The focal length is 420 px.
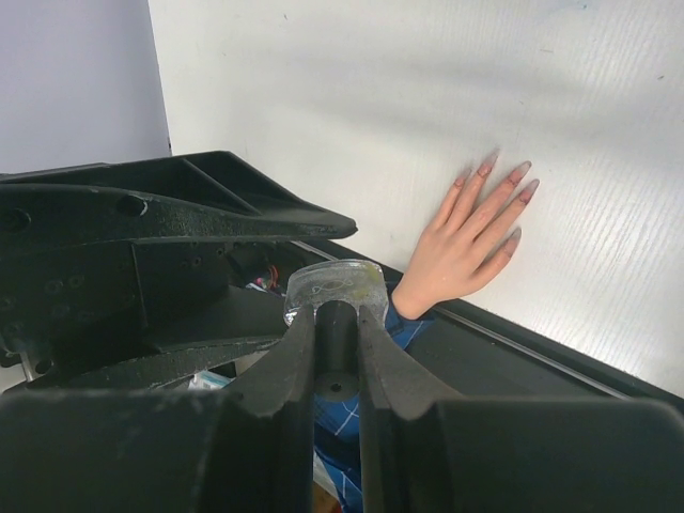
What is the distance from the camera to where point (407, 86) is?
42.7 centimetres

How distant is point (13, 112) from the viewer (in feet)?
1.99

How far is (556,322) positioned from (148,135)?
0.75m

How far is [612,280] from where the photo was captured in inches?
14.98

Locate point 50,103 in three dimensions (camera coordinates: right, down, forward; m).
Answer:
(-0.453, -0.246, 0.639)

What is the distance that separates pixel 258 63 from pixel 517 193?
36.7 centimetres

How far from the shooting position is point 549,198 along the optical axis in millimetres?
386

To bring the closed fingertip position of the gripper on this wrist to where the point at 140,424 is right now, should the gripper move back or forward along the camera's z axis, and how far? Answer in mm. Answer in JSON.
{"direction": "back", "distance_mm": 117}

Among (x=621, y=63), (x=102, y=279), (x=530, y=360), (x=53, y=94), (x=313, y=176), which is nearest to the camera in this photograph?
(x=102, y=279)

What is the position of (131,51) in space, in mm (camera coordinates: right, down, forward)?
(-360, -358, 703)

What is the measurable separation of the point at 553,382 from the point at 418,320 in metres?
0.16

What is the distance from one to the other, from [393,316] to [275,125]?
0.30 m

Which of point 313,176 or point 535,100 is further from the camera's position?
point 313,176

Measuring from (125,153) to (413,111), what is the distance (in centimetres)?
57.7

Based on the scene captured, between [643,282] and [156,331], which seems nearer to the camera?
[156,331]

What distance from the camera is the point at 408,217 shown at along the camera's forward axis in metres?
0.49

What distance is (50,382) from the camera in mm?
143

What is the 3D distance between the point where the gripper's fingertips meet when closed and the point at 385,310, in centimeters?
2.3

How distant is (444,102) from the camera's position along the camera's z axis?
410 mm

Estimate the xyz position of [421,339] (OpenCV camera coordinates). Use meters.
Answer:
(0.104, 0.103, 0.556)

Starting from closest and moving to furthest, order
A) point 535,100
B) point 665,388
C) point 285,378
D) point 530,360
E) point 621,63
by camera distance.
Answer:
point 285,378, point 621,63, point 535,100, point 665,388, point 530,360

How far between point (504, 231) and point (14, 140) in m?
0.70

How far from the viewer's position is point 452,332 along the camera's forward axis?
52.1cm

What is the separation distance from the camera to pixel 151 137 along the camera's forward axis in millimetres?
789

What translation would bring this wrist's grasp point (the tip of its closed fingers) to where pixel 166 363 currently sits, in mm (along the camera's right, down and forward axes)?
(-69, 23, 15)

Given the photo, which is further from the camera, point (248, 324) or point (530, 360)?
point (530, 360)

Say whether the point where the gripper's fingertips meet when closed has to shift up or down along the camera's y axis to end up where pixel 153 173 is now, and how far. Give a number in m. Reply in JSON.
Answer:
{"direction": "up", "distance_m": 0.052}
